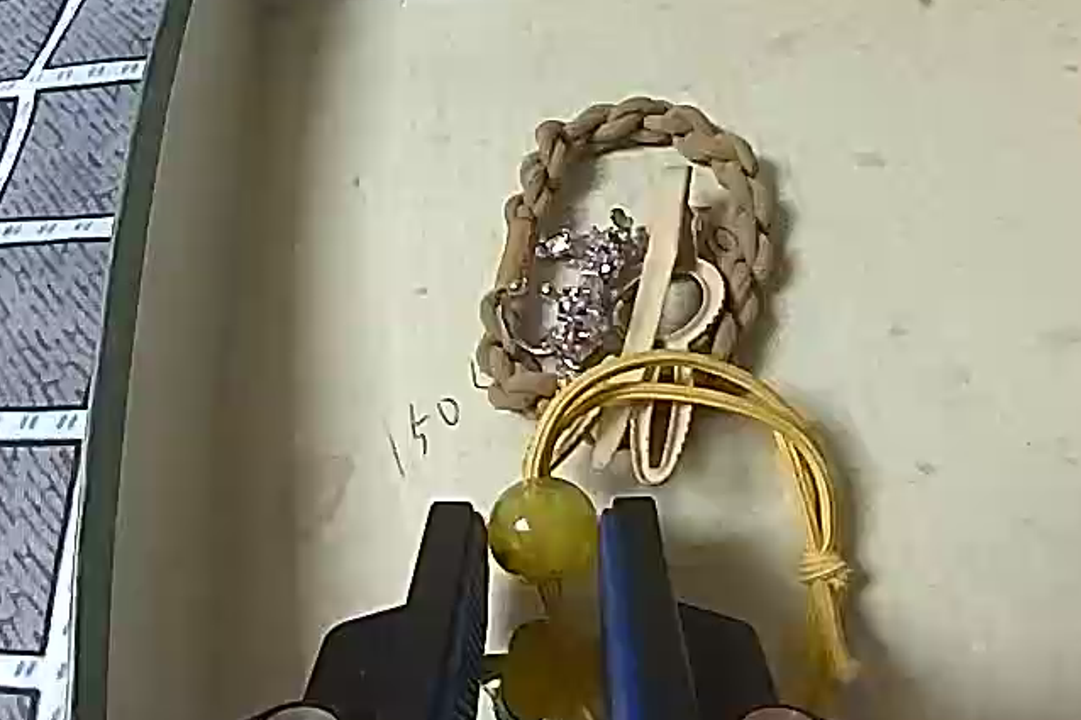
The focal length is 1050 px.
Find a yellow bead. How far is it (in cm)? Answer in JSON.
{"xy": [539, 524], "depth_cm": 11.8}
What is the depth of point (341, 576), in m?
0.139
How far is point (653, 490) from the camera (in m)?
0.142
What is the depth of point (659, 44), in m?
0.195
